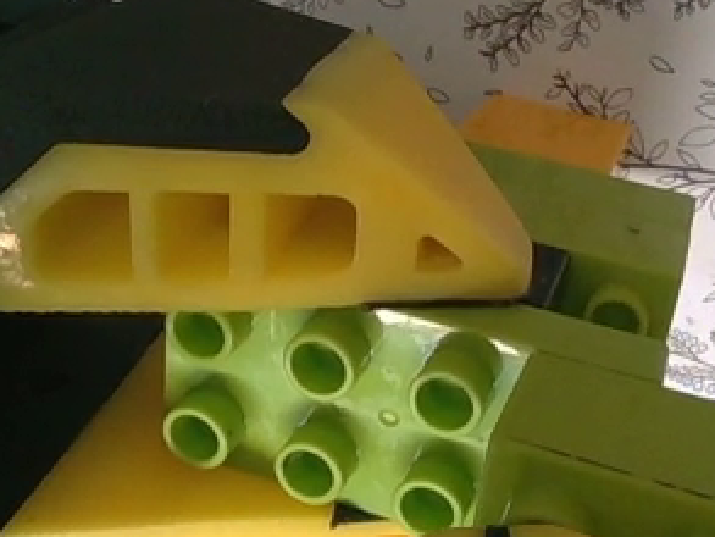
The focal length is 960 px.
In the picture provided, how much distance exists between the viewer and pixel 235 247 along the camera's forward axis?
0.356 ft

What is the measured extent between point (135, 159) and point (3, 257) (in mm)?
17

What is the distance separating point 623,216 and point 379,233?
53mm

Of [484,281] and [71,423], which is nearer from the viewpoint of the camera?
[484,281]

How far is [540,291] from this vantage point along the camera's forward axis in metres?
0.124

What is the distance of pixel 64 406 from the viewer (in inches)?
5.72

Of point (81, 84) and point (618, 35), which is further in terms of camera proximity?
point (618, 35)

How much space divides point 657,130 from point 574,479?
0.408 ft

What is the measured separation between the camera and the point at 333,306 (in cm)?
11.4

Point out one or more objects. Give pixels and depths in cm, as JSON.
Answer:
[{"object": "orange brick", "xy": [545, 133], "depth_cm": 19.0}]

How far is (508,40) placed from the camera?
0.668 ft

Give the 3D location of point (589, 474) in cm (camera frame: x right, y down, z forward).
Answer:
(2.3, 2.0, 9.3)

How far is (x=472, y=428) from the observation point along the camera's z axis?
0.372 feet

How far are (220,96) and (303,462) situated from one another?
51 millimetres

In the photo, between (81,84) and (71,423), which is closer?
(81,84)

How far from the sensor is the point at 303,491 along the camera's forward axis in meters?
0.125

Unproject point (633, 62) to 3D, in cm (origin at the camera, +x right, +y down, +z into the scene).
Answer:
(5.9, -4.4, 19.6)

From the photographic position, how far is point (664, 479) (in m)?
0.092
